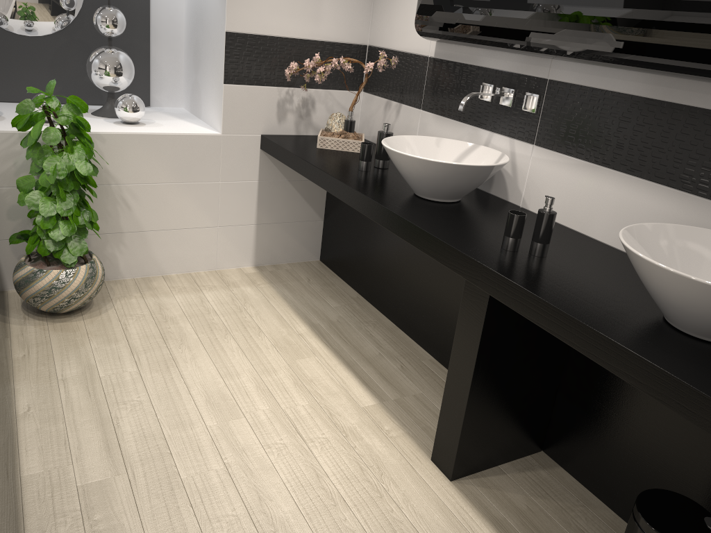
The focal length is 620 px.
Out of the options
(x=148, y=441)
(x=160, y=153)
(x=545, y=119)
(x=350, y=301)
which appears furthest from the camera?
(x=350, y=301)

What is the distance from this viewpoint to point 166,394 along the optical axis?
2.56 metres

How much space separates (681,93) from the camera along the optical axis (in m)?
2.07

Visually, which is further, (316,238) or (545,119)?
(316,238)

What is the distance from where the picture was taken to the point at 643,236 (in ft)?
6.11

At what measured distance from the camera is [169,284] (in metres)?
3.54

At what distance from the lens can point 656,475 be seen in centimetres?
205

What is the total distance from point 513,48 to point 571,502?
5.83 feet

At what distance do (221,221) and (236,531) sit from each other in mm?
2097

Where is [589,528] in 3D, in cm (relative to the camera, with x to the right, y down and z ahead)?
(81, 97, 212)

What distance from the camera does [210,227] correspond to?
3.68m

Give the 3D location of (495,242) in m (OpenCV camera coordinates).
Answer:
(0.51, -0.01, 2.24)

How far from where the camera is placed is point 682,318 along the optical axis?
163 centimetres

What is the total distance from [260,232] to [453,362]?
198 cm

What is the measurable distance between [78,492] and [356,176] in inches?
67.8

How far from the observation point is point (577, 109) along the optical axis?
244 cm

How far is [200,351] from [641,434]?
189 centimetres

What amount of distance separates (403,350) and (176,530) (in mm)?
1502

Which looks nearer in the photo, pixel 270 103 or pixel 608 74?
pixel 608 74

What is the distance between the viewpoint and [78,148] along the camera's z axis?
114 inches

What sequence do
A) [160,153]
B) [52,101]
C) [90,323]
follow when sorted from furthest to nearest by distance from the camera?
[160,153] → [90,323] → [52,101]

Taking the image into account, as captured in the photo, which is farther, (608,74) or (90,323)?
(90,323)

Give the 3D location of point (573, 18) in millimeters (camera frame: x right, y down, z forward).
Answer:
(754, -790, 2132)
